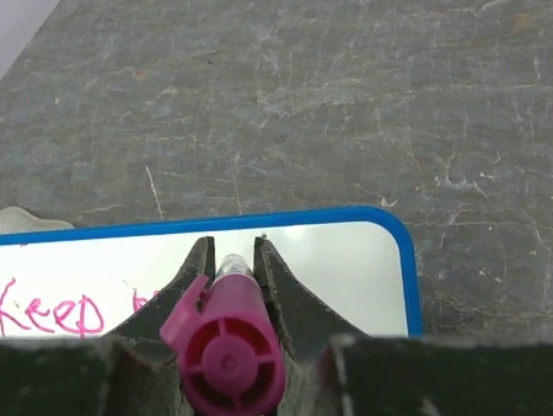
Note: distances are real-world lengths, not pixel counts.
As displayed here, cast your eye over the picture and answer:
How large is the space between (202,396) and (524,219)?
1.044 feet

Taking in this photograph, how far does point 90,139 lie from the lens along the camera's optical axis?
0.530m

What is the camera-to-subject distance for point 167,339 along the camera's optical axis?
0.254ft

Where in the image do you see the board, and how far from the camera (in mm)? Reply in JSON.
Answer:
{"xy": [342, 265], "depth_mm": 220}

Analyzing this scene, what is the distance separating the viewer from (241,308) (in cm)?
7.9

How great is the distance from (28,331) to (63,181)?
0.268 m

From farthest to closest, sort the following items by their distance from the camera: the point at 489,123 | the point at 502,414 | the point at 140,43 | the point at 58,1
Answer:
the point at 58,1
the point at 140,43
the point at 489,123
the point at 502,414

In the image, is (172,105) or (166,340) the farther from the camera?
(172,105)

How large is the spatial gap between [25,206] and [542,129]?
505 mm

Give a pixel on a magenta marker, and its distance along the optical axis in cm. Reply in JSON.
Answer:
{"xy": [232, 352], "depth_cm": 7.3}

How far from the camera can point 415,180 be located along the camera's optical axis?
1.231 feet

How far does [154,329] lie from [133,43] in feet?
1.866

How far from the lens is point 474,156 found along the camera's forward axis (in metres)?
0.368

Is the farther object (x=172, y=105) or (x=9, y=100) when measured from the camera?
(x=9, y=100)

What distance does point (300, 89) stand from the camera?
0.455 m

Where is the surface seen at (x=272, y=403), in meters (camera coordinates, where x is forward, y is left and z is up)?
(0.071, 0.001, -0.029)

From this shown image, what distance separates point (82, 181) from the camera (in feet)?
1.650

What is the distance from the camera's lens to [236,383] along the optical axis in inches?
2.89

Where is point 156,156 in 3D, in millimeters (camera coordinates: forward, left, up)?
(482, 123, 52)
